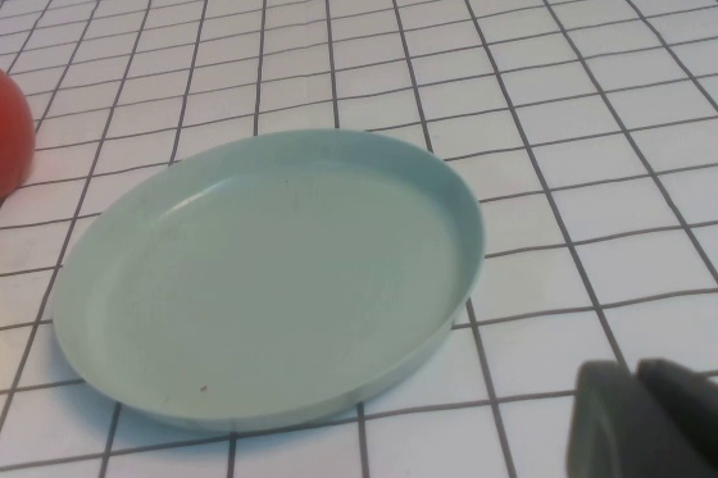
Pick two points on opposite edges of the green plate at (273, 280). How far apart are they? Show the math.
Physical size ≈ 19.5 cm
Edges: (53, 319), (483, 244)
Apparent size = sqrt((483 - 53)^2 + (319 - 244)^2) = 436 px
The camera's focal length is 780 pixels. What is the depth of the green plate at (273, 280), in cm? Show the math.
Distance from the camera = focal length * physical size / apparent size = 780 * 19.5 / 436 = 34.9 cm
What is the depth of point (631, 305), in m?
0.33
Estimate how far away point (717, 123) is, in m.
0.42
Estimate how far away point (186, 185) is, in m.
0.42
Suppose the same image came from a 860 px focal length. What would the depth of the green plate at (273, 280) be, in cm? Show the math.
Distance from the camera = focal length * physical size / apparent size = 860 * 19.5 / 436 = 38.5 cm
